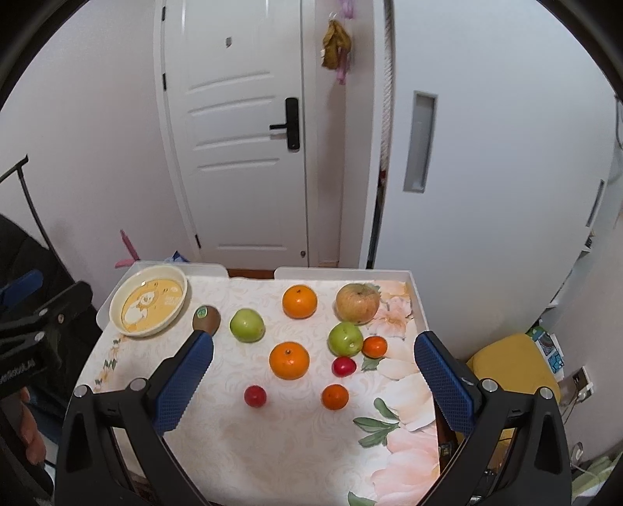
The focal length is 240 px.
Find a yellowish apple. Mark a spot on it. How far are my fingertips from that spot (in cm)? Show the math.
Where the fingertips would meet: at (314, 330), depth: about 12.9 cm
Yellowish apple: at (357, 303), depth: about 35.9 cm
Forward = object depth - fingertip depth = 35.9 - 12.9 = 23.0 cm
Right of the fingertips: about 6.8 cm
Down from the fingertips: about 2.2 cm
Distance = sqrt(forward^2 + right^2 + down^2) = sqrt(23.0^2 + 6.8^2 + 2.2^2) = 24.1 cm
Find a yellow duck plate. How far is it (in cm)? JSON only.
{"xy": [150, 300], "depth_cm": 42.6}
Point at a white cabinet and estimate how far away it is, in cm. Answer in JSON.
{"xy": [487, 156], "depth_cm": 34.4}
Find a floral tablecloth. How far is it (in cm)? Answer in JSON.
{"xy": [280, 440], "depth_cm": 24.5}
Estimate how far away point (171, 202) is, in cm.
121.5
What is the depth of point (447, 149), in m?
0.35
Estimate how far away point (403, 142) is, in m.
0.36
